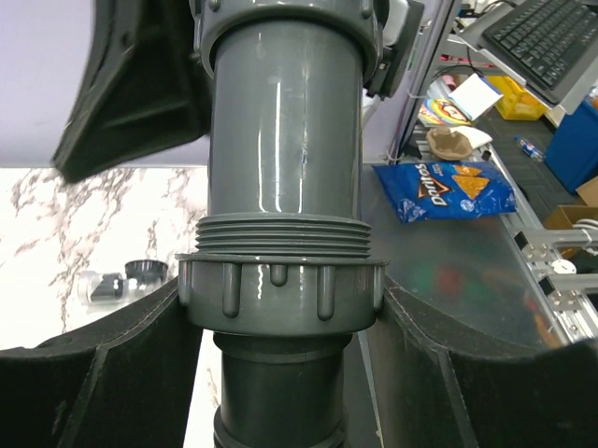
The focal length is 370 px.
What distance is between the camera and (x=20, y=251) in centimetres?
64.9

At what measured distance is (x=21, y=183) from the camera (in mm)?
747

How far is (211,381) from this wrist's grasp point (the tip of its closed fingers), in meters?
0.467

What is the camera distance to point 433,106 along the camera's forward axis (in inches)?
41.69

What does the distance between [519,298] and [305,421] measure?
2.364 feet

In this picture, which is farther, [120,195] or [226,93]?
[120,195]

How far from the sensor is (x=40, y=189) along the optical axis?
74.3 cm

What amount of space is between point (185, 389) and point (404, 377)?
70 mm

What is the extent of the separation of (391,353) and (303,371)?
2.5cm

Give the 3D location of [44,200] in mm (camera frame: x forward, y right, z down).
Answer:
(727, -516, -57)

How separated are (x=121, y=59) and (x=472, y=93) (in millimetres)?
1106

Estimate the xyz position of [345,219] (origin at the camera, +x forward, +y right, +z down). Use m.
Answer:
(0.104, 0.012, -0.002)

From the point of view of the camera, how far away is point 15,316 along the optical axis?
1.888ft

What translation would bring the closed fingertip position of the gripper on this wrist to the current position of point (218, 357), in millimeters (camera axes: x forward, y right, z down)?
(422, -124, 183)

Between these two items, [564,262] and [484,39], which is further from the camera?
[564,262]

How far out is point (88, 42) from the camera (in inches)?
25.28

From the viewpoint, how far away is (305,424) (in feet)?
0.350

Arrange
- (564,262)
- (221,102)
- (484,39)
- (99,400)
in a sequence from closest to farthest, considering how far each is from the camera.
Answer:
(99,400)
(221,102)
(484,39)
(564,262)

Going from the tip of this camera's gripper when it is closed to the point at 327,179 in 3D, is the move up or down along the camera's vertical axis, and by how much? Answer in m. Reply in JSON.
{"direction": "up", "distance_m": 0.033}

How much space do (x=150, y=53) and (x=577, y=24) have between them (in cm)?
70.4

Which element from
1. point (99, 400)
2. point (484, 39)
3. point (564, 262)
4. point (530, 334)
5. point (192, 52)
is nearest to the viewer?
point (99, 400)

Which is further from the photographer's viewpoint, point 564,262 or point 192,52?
point 564,262

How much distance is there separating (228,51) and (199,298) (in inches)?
2.97

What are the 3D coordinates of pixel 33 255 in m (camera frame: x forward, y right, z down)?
(0.648, -0.481, 0.048)

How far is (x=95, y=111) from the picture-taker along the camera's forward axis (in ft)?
0.617

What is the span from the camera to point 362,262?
0.334 feet

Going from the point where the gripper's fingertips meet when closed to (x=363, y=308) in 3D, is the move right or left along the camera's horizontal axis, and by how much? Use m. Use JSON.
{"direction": "right", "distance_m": 0.024}
